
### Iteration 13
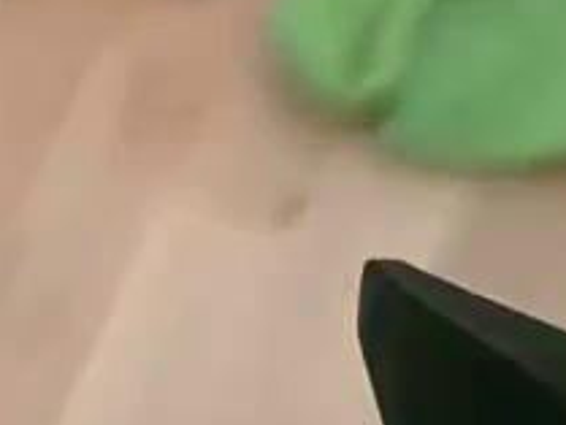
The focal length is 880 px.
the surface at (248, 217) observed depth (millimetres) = 307

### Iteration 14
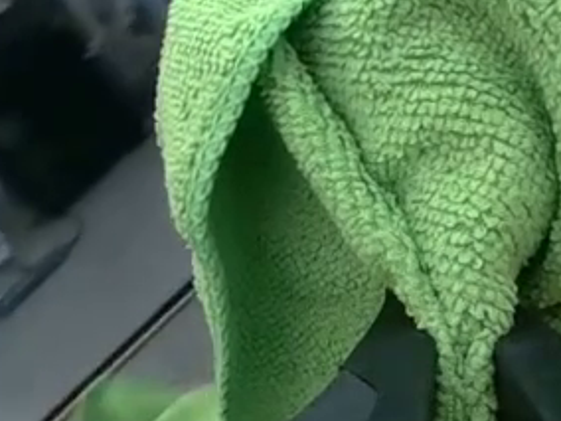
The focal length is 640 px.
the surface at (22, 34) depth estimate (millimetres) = 2405
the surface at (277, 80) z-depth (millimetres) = 101

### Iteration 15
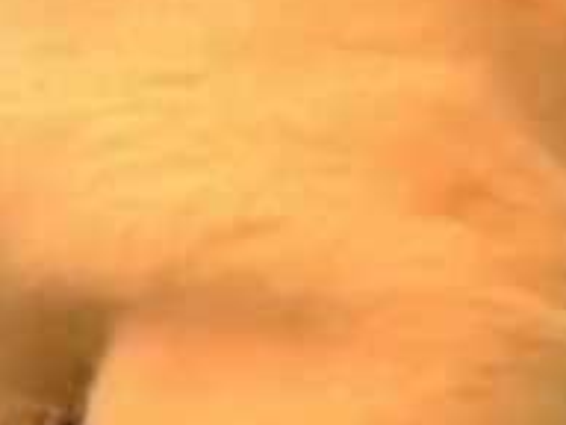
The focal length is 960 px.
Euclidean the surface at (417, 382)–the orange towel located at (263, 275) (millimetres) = 15
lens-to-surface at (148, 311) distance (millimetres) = 80
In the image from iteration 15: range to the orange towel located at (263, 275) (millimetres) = 77

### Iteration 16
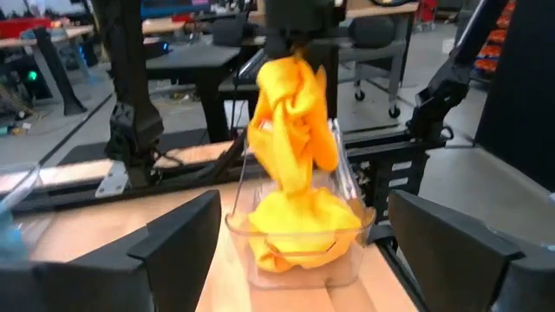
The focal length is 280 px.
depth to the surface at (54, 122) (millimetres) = 3279

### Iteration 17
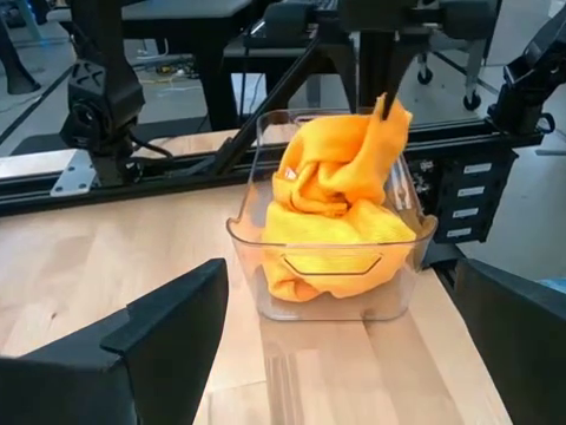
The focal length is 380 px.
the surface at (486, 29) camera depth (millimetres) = 281
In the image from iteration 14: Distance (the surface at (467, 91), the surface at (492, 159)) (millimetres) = 11
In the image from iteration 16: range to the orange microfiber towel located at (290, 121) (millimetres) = 305
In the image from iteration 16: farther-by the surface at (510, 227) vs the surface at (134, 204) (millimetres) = 831
